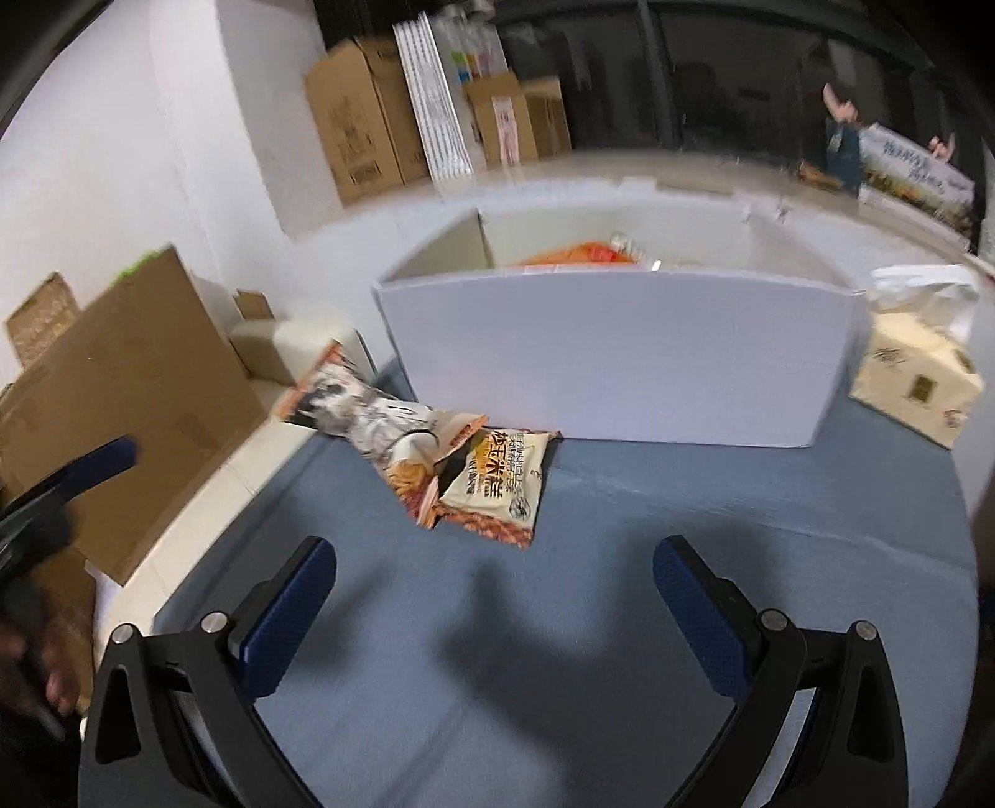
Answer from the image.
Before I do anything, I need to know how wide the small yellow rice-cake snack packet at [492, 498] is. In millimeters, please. A gripper closing on the small yellow rice-cake snack packet at [492, 498] needs an opening of about 48mm.
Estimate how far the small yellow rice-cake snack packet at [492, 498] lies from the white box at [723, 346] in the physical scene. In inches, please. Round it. Measured in 3D, the distance from the white box at [723, 346] to the small yellow rice-cake snack packet at [492, 498] is 6in.
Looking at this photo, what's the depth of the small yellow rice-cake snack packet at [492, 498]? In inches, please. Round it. Seen from the camera, the small yellow rice-cake snack packet at [492, 498] lies at a depth of 8in.
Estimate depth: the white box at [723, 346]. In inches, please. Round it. Seen from the camera, the white box at [723, 346] lies at a depth of 7in.
